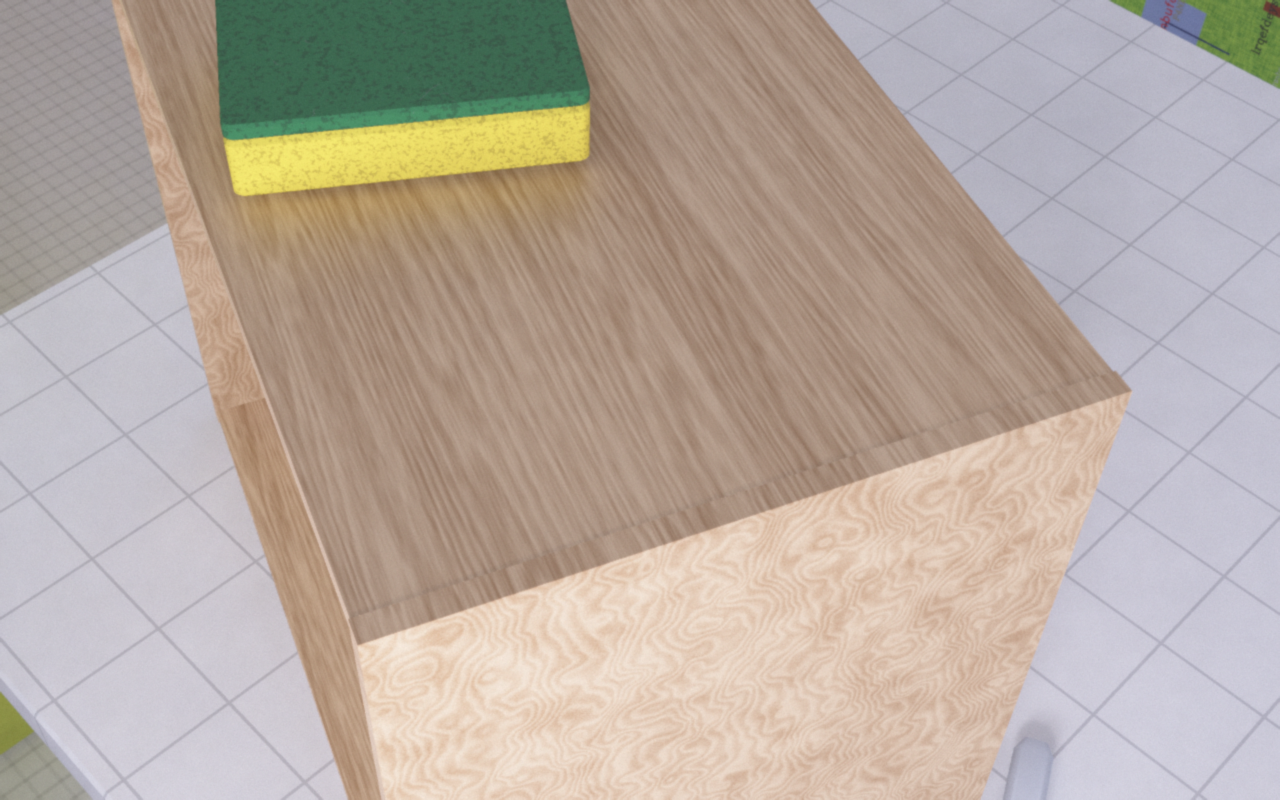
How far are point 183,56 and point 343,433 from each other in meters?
0.183

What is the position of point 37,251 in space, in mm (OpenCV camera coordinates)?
(-709, -175, 1957)

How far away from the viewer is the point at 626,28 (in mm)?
584

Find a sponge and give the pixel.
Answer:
[396,89]

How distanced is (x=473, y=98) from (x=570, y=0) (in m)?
0.102

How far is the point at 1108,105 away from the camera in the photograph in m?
1.002

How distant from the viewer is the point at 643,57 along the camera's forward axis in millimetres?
574

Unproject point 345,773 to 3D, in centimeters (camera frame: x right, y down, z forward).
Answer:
(-12.1, 15.3, 68.4)

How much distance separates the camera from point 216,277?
75.1 centimetres

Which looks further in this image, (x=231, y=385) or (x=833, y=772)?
(x=231, y=385)

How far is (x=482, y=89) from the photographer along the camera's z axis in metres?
0.513

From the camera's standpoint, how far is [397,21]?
535mm

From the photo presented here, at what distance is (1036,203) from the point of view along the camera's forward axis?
3.087 ft

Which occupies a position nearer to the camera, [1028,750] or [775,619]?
[775,619]

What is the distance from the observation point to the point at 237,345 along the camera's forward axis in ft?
2.578

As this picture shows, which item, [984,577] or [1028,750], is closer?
[984,577]

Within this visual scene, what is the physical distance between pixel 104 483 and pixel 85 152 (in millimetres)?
1402

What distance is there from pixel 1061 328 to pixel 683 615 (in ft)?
0.464
